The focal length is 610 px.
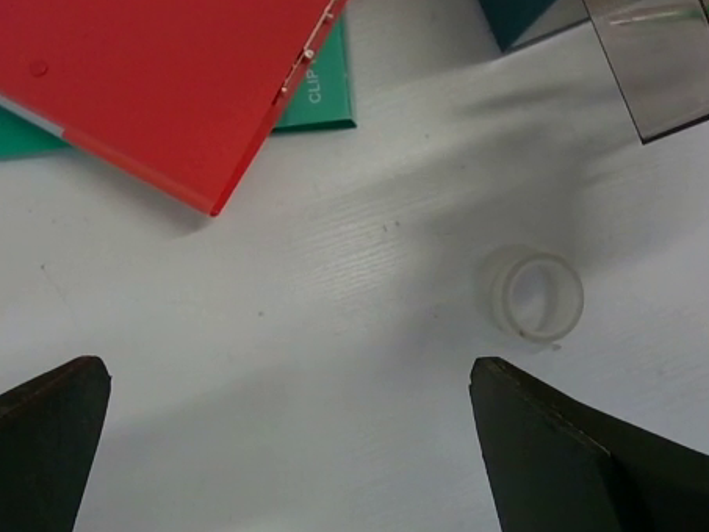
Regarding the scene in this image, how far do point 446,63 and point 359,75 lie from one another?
2.10 inches

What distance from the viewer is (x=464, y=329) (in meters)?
0.363

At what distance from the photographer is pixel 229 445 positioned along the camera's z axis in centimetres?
33.6

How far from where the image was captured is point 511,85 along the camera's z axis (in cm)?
37.8

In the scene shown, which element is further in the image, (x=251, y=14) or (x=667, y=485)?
(x=251, y=14)

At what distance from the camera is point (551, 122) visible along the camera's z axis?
0.381 m

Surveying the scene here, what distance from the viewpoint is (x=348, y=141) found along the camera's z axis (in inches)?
14.19

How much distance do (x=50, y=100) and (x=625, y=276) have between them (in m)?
0.339

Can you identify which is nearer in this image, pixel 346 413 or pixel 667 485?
pixel 667 485

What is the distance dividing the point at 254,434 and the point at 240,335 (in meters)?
0.057

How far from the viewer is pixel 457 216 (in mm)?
367

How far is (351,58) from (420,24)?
0.153 ft

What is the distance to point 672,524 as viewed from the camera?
0.224 ft

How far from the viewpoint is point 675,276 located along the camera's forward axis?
1.267ft

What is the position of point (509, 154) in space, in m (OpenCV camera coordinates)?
(0.091, -0.066, 0.375)

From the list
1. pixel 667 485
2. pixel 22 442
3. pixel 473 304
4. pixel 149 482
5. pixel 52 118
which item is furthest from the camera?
pixel 473 304

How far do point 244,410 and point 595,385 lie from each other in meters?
0.209

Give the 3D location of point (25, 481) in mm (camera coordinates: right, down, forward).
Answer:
(-58, 38, 102)

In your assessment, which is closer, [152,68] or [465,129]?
[152,68]

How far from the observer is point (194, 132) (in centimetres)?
30.8

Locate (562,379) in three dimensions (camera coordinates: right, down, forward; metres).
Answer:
(0.124, 0.068, 0.370)

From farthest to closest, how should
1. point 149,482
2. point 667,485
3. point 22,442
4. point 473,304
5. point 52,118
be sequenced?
point 473,304
point 149,482
point 52,118
point 22,442
point 667,485

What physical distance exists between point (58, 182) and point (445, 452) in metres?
0.269
